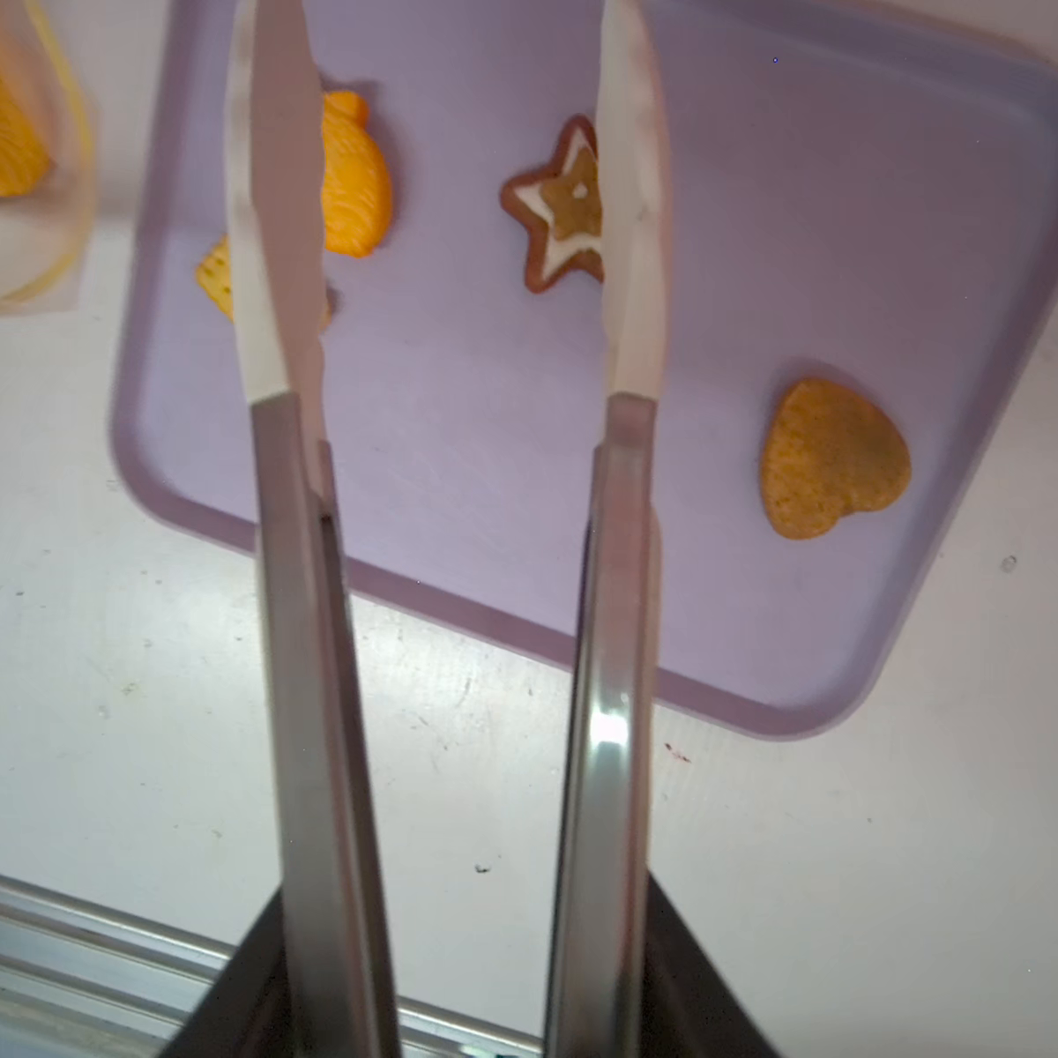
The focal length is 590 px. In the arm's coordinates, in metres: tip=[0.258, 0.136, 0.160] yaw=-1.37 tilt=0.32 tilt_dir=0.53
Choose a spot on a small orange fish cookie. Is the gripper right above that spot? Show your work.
Small orange fish cookie: pixel (356, 196)
Going straight down, the gripper lands at: (518, 595)
Gap right in the picture ≈ -0.059 m
Gap up in the picture ≈ 0.138 m
Picture right, in the arm's axes = (cos(yaw), sin(yaw)) = (cos(-1.37), sin(-1.37)) = (0.199, -0.980)
Picture up, in the arm's axes = (-sin(yaw), cos(yaw)) = (0.980, 0.199)
Move = gap right × picture right + gap up × picture up = -0.059 × (0.199, -0.980) + 0.138 × (0.980, 0.199) = (0.123, 0.085) m
Target = tip + move = (0.258, 0.136) + (0.123, 0.085) = (0.381, 0.221) m
Length of the move = √(0.123² + 0.085²) = 0.150 m
Lined up (within 0.02 m)? 0.150 ≥ 0.02, so no
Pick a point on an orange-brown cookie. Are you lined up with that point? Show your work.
Orange-brown cookie: pixel (832, 465)
Going straight down, the gripper lands at: (518, 595)
Gap right in the picture ≈ 0.113 m
Gap up in the picture ≈ 0.053 m
Picture right, in the arm's axes = (cos(yaw), sin(yaw)) = (cos(-1.37), sin(-1.37)) = (0.199, -0.980)
Picture up, in the arm's axes = (-sin(yaw), cos(yaw)) = (0.980, 0.199)
Move = gap right × picture right + gap up × picture up = 0.113 × (0.199, -0.980) + 0.053 × (0.980, 0.199) = (0.074, -0.100) m
Target = tip + move = (0.258, 0.136) + (0.074, -0.100) = (0.332, 0.036) m
Length of the move = √(0.074² + (-0.100)²) = 0.124 m
Lined up (within 0.02 m)? 0.124 ≥ 0.02, so no
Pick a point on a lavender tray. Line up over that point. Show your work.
Lavender tray: pixel (891, 160)
Going straight down, the gripper lands at: (518, 595)
Gap right in the picture ≈ 0.127 m
Gap up in the picture ≈ 0.151 m
Picture right, in the arm's axes = (cos(yaw), sin(yaw)) = (cos(-1.37), sin(-1.37)) = (0.199, -0.980)
Picture up, in the arm's axes = (-sin(yaw), cos(yaw)) = (0.980, 0.199)
Move = gap right × picture right + gap up × picture up = 0.127 × (0.199, -0.980) + 0.151 × (0.980, 0.199) = (0.173, -0.094) m
Target = tip + move = (0.258, 0.136) + (0.173, -0.094) = (0.431, 0.042) m
Length of the move = √(0.173² + (-0.094)²) = 0.197 m
Lined up already (within 0.02 m)? 0.197 ≥ 0.02, so no
